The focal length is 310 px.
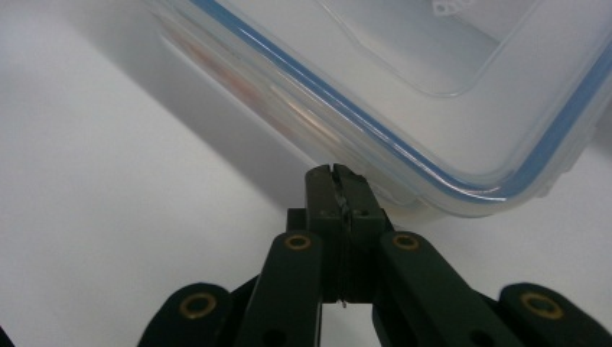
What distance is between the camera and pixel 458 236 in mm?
138

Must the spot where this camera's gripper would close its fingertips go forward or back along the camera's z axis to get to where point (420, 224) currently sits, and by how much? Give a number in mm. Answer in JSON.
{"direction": "forward", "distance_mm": 24}

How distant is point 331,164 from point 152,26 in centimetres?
13.1

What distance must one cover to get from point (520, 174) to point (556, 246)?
0.090m

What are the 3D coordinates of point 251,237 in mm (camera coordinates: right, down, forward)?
(-24, 29, 140)

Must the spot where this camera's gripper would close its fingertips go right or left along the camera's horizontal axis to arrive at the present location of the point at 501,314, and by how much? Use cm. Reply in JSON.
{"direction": "right", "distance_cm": 2.7}

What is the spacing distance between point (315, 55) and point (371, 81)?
0.110 feet

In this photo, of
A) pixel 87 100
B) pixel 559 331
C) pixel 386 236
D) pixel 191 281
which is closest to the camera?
pixel 559 331

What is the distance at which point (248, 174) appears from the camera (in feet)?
0.487

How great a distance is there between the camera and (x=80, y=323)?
0.425 ft

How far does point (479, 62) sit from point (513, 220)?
83 mm

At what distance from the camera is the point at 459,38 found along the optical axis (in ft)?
0.558

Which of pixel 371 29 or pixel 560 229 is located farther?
pixel 371 29

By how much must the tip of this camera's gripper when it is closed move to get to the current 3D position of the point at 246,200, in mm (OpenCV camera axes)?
(-36, 6, 32)

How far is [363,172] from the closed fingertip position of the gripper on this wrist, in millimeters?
19

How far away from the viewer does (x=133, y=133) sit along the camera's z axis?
0.156 meters

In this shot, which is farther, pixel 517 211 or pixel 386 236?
pixel 517 211

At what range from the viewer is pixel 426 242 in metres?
0.073

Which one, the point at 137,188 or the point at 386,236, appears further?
the point at 137,188

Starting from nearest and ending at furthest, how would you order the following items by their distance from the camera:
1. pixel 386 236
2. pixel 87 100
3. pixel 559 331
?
pixel 559 331
pixel 386 236
pixel 87 100

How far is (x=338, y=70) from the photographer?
166mm

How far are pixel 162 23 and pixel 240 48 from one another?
0.119 m

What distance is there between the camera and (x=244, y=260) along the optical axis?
0.448 ft

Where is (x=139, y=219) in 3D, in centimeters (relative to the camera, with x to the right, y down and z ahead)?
(-7.6, 2.1, 14.3)

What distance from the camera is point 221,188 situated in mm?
147

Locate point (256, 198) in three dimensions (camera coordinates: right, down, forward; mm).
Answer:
(-23, 12, 145)

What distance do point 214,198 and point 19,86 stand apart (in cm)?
12.5
